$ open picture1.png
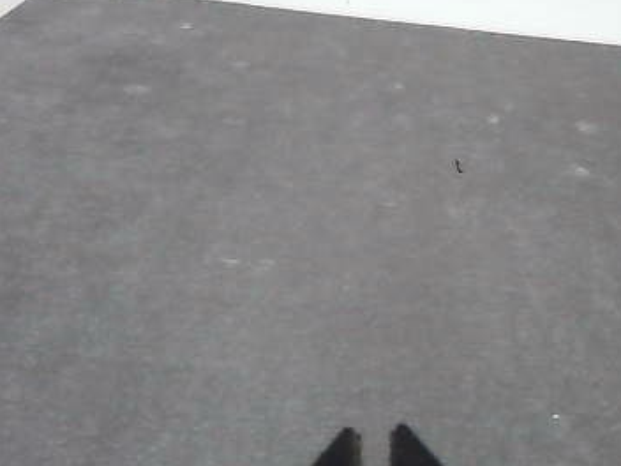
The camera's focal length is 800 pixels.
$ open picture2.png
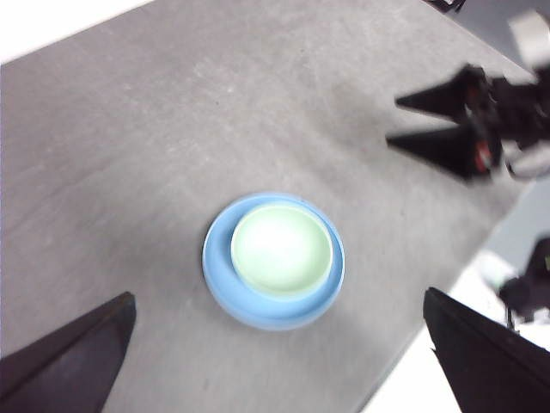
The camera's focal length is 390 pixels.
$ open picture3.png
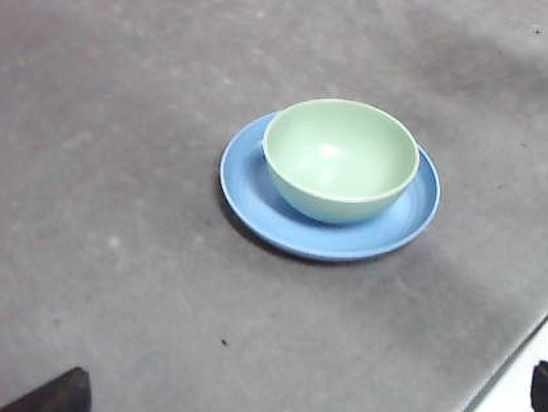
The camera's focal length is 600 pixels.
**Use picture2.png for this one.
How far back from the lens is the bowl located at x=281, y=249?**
I'd say 22.1 inches.

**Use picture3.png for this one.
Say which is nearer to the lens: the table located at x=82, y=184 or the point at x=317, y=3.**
The table located at x=82, y=184 is closer to the camera.

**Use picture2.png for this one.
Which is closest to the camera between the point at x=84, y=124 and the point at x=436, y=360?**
The nearer one is the point at x=436, y=360.

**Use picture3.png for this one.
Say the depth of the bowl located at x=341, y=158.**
That's 22.3 inches.

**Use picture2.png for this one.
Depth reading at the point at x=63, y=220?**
Maybe 21.7 inches.

